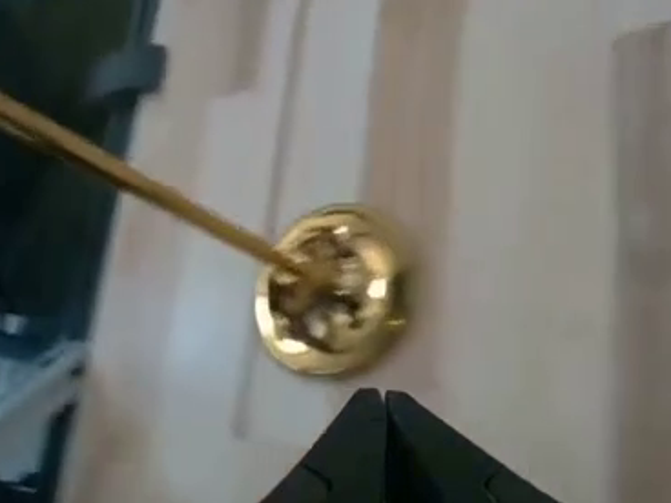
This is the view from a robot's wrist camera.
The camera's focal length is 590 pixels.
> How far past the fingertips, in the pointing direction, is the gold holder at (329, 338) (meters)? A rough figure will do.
0.10 meters forward.
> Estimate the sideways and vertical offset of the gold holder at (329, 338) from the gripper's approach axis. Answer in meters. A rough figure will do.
The sideways and vertical offset from the gripper's axis to the gold holder at (329, 338) is 0.01 meters left and 0.03 meters down.
